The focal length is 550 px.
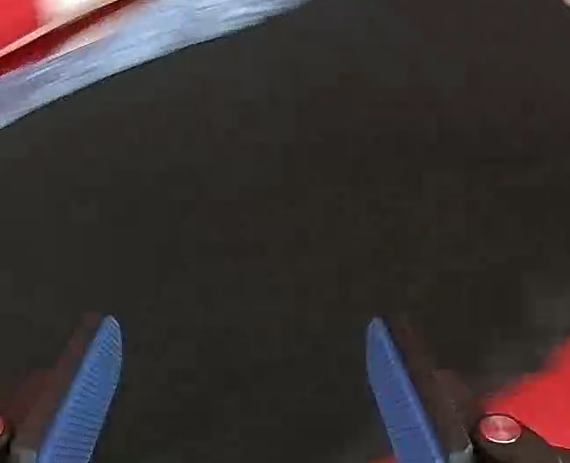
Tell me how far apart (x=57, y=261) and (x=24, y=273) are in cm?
1.9

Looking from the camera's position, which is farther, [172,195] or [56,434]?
[172,195]

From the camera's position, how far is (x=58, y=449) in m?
0.077

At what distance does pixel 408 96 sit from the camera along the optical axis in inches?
9.59

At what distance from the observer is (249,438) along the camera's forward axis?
207 mm

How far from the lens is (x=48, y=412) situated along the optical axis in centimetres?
8.1

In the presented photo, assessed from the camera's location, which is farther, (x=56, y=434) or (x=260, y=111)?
(x=260, y=111)

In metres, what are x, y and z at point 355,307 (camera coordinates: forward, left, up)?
(0.217, -0.028, -0.031)

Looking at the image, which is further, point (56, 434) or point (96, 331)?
point (96, 331)

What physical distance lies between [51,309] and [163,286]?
0.054 meters

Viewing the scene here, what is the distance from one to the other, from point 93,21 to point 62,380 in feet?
0.866

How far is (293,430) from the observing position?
20.7cm

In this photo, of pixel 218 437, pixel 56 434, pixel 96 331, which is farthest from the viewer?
pixel 218 437

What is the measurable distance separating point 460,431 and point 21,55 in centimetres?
32.2

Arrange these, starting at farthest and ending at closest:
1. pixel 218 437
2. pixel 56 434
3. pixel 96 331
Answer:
1. pixel 218 437
2. pixel 96 331
3. pixel 56 434

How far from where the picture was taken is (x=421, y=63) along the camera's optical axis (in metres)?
0.249

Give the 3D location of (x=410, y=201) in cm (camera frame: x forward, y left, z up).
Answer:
(22.8, -5.3, 1.2)

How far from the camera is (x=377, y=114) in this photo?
0.793 ft

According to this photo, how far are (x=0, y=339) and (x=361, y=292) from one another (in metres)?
0.164

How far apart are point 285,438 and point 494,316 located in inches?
3.80

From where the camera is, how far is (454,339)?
0.210m

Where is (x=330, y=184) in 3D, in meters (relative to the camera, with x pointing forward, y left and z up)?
(0.234, -0.020, 0.020)

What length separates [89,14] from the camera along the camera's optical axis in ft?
0.959
